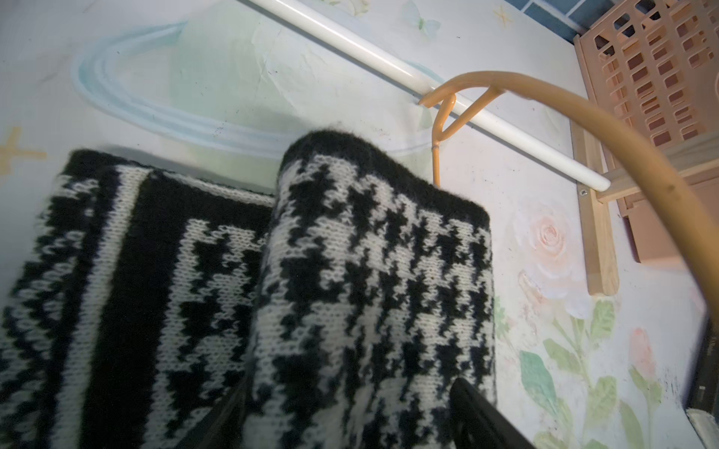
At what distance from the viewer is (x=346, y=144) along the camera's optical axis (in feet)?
0.310

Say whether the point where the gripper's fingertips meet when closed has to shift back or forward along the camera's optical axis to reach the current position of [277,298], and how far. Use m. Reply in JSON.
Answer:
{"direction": "back", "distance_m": 0.021}

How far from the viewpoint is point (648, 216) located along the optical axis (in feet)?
0.917

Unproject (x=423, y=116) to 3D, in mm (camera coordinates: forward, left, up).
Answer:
(223, -65, 104)

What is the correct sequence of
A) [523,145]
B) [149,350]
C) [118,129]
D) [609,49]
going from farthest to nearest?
[609,49], [523,145], [118,129], [149,350]

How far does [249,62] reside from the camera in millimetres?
172

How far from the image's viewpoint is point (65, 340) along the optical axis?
3.60 inches

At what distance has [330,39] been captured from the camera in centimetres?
19.6

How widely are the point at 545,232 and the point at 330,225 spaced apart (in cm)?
26.0

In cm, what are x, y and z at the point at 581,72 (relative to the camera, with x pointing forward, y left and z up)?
(37.5, -34.3, 23.6)

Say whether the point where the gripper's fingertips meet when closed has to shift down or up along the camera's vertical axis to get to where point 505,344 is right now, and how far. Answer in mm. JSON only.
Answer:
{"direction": "down", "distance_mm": 26}

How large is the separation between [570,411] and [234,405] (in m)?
0.269

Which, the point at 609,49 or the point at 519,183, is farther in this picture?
the point at 609,49

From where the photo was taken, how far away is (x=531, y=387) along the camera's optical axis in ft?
0.651

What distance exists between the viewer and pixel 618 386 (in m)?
0.237

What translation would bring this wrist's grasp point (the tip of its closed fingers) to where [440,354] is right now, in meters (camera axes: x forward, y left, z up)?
(0.027, -0.043, -0.001)

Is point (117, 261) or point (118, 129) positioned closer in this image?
point (117, 261)

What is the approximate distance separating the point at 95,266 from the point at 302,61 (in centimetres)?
17.3

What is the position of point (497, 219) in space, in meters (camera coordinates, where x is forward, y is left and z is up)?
(0.228, -0.133, 0.018)

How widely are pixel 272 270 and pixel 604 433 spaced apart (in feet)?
1.041

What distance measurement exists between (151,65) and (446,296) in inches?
8.23

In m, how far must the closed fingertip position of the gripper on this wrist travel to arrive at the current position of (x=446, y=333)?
0.057

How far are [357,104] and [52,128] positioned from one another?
176 millimetres

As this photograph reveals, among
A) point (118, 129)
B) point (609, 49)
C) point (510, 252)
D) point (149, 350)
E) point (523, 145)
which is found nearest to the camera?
point (149, 350)

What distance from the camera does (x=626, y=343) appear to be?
0.844 feet

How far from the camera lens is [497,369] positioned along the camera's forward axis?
190 mm

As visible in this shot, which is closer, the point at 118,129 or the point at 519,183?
the point at 118,129
